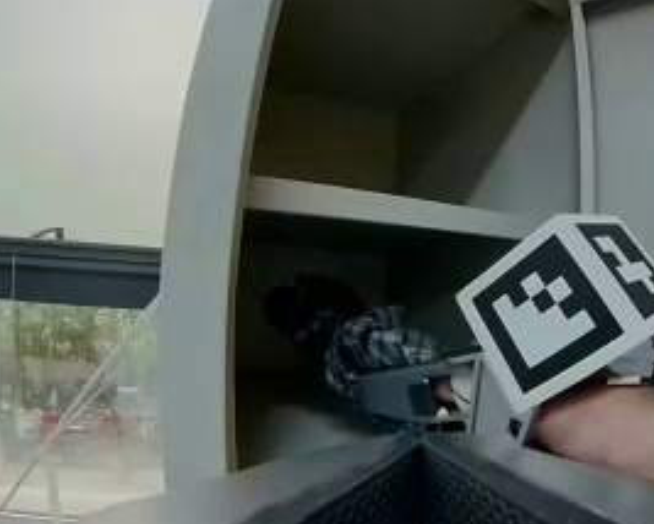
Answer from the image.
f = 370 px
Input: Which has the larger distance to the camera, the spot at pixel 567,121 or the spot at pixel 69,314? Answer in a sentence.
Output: When the spot at pixel 567,121 and the spot at pixel 69,314 are compared by camera distance, the farther is the spot at pixel 69,314.
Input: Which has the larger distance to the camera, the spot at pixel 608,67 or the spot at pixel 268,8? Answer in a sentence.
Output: When the spot at pixel 608,67 and the spot at pixel 268,8 are compared by camera distance, the farther is the spot at pixel 608,67.
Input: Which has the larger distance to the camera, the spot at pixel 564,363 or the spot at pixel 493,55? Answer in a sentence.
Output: When the spot at pixel 564,363 and the spot at pixel 493,55 are compared by camera distance, the farther is the spot at pixel 493,55.
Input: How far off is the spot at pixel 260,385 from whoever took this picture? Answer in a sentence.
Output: Seen from the camera, the spot at pixel 260,385 lies at a depth of 50.3 cm.
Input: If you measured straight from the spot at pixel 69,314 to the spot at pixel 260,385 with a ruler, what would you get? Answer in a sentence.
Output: The real-world distance between the spot at pixel 69,314 and the spot at pixel 260,385 is approximately 62.3 cm.
